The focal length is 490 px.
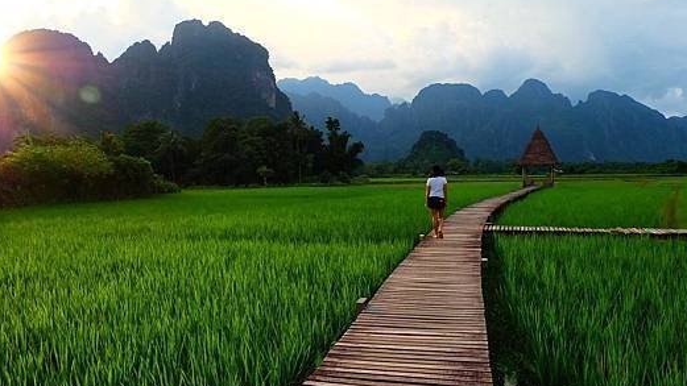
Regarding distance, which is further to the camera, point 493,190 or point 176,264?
point 493,190

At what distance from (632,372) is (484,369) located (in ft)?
2.88

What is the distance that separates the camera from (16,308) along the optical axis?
4.56m

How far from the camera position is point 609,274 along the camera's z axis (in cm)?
574

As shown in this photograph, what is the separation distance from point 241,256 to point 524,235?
18.5 feet

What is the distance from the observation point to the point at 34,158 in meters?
21.3

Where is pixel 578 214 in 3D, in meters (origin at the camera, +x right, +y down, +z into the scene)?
(6.59, 0.59, 13.64)

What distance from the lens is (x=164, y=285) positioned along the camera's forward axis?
543 cm

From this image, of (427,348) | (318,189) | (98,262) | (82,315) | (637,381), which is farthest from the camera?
(318,189)

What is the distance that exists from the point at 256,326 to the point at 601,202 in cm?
1717

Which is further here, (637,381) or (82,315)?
(82,315)

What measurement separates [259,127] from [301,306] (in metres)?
52.6

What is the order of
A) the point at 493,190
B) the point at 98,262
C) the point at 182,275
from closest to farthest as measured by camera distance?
the point at 182,275 < the point at 98,262 < the point at 493,190

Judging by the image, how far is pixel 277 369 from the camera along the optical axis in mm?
2976

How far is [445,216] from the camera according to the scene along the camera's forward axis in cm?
1321

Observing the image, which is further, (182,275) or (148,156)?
(148,156)

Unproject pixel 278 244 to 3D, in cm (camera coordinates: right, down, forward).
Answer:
(-112, 89, 847)

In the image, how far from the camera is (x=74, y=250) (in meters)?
8.19

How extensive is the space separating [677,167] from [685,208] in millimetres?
47207

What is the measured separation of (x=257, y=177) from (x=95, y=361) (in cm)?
5008

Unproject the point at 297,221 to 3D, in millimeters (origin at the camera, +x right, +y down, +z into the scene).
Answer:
(-1139, 714, 12035)

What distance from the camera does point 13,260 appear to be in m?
7.25

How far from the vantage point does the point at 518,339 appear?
435 centimetres
